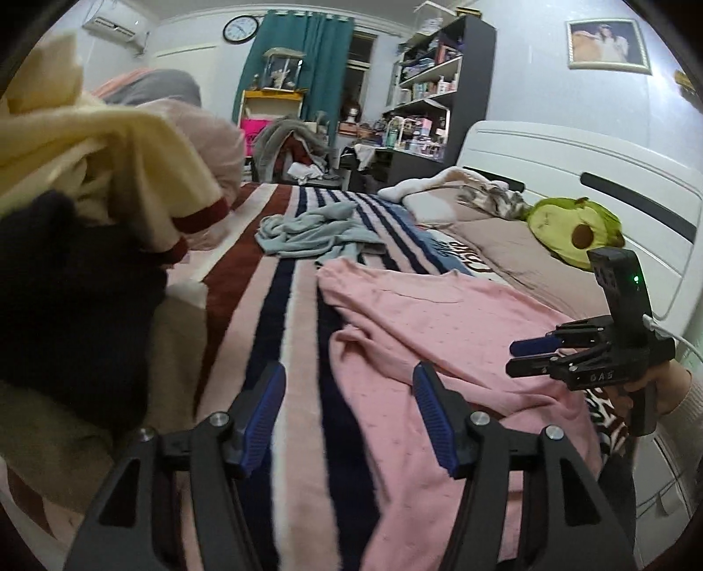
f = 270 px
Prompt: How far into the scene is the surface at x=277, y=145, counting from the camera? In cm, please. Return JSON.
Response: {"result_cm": 168.4}

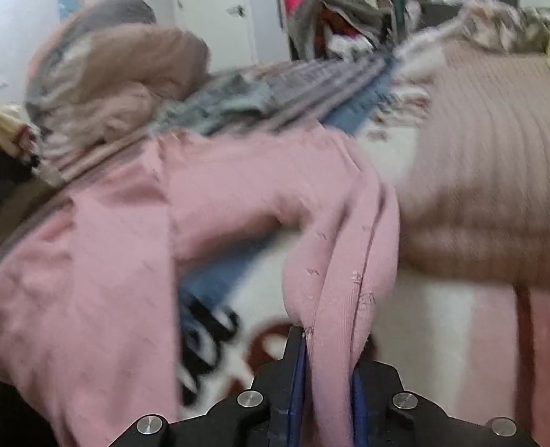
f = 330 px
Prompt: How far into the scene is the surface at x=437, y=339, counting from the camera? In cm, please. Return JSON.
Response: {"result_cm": 15.3}

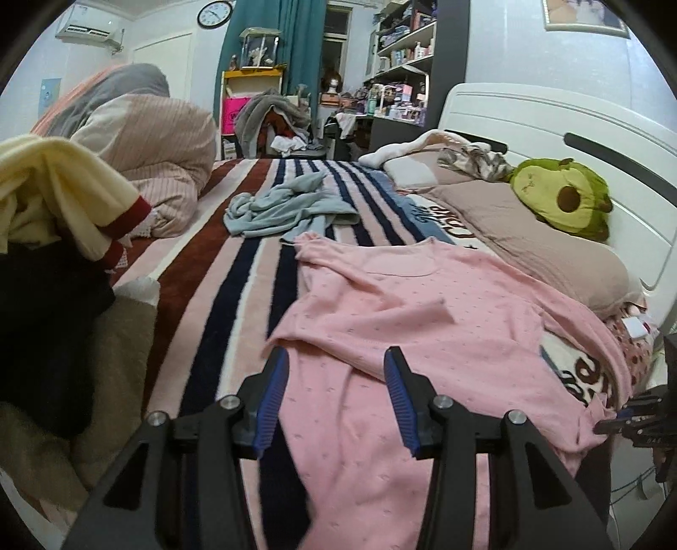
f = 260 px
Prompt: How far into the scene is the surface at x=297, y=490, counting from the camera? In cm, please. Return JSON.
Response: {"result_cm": 13.9}

